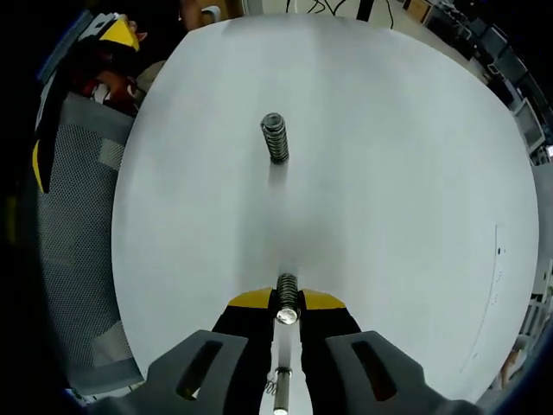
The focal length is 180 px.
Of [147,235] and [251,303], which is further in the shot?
[147,235]

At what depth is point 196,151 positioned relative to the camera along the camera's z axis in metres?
0.17

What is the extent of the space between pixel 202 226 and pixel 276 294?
0.09 metres

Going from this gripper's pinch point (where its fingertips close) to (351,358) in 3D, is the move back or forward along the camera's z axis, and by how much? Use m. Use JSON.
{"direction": "back", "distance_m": 0.083}

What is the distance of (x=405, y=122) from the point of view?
16.2 centimetres

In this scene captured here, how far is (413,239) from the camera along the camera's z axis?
0.14 m

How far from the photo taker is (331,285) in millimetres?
143

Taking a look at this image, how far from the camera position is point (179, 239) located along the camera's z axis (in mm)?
154

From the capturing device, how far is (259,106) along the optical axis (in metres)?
0.17

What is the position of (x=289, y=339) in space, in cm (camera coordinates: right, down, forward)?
(0.5, 11.9, 13.7)

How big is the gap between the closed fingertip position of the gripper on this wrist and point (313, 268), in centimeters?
3.2

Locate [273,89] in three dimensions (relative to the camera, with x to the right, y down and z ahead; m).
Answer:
(-0.012, -0.136, 0.173)

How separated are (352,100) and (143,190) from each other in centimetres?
25.7

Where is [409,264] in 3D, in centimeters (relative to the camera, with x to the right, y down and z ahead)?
(12.1, 5.2, 14.2)

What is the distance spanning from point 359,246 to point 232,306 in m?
0.11

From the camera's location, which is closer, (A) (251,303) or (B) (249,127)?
(A) (251,303)

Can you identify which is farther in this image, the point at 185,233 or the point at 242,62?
the point at 242,62

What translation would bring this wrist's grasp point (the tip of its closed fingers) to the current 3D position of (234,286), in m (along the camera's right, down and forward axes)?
(-0.048, 0.005, 0.021)

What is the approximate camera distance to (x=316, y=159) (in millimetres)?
159

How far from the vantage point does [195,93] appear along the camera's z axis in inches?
7.02

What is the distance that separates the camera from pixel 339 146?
160mm

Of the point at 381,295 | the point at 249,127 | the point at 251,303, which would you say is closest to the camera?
the point at 251,303

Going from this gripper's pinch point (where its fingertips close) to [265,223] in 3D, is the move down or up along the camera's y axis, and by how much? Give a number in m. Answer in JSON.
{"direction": "up", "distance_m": 0.051}

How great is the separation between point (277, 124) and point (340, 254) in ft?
0.37

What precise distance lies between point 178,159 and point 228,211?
0.09 m

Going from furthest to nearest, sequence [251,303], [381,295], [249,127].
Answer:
[249,127]
[381,295]
[251,303]
